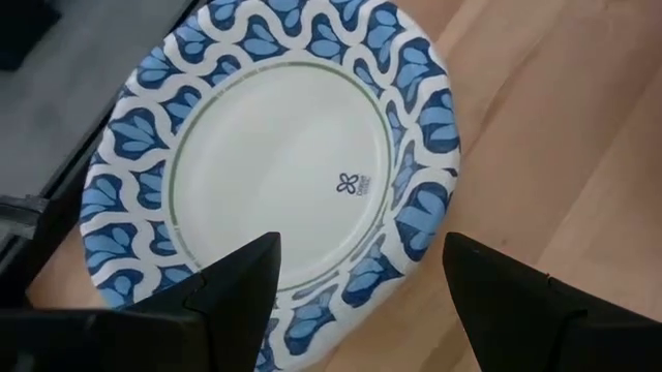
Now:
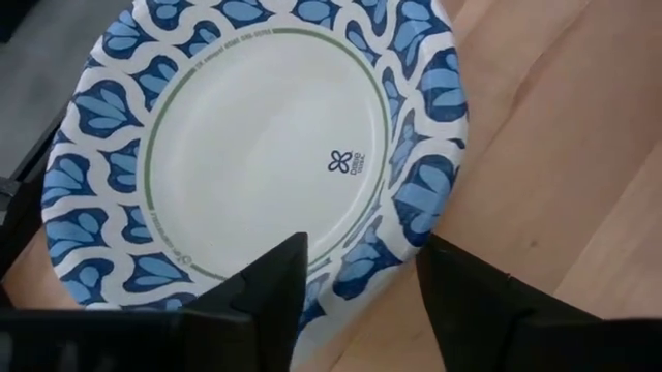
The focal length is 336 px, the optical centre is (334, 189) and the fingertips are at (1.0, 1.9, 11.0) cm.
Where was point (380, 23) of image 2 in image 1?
[384, 62]
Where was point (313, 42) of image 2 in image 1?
[324, 75]
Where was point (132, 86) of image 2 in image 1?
[161, 113]
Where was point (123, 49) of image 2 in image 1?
[154, 80]
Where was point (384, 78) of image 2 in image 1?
[387, 109]
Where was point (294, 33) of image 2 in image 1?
[306, 66]
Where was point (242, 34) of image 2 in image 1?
[260, 66]
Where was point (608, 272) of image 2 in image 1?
[566, 267]
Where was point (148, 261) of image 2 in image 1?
[173, 272]
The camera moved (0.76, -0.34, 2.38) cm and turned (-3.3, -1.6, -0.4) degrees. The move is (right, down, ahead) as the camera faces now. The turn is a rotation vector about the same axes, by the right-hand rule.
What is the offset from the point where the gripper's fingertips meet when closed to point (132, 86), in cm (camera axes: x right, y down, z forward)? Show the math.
Same point in image 1: (161, 113)
Lens distortion: small
With the camera's turn undone = (161, 113) rotated by (3.3, 1.6, 0.4) degrees = (171, 92)
Shift in x = 171 − 132 = 39 px
Pixels from centre = 171 − 334 = -163 px
Depth = (focal length × move right − pixels from centre × move ahead) / shift = (336 × 0.76 − (-163) × 2.38) / 39 = (255.36 − (-387.94)) / 39 = 643.3 / 39 = 16.5 cm
Right of the camera = (x − centre x) × depth / focal length = (132 − 334) × 16.5 / 336 = -9.9 cm
Down from the camera = (y − centre y) × depth / focal length = (86 − 189) × 16.5 / 336 = -5.1 cm
From the fingertips = (right, down, depth) − fingertips = (-9.9, -5.1, 16.5) − (1.0, 1.9, 11.0) = (-10.9, -7.0, 5.5) cm
Between the fingers? no
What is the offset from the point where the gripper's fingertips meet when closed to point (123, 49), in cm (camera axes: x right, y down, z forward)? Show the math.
Same point in image 1: (154, 80)
Lens distortion: small
With the camera's turn undone = (154, 80) rotated by (3.3, 1.6, 0.4) degrees = (163, 59)
Shift in x = 163 − 123 = 40 px
Pixels from centre = 163 − 334 = -171 px
Depth = (focal length × move right − pixels from centre × move ahead) / shift = (336 × 0.76 − (-171) × 2.38) / 40 = (255.36 − (-406.98)) / 40 = 662.34 / 40 = 16.6 cm
Right of the camera = (x − centre x) × depth / focal length = (123 − 334) × 16.6 / 336 = -10.4 cm
Down from the camera = (y − centre y) × depth / focal length = (49 − 189) × 16.6 / 336 = -6.9 cm
From the fingertips = (right, down, depth) − fingertips = (-10.4, -6.9, 16.6) − (1.0, 1.9, 11.0) = (-11.4, -8.8, 5.6) cm
Between the fingers? no
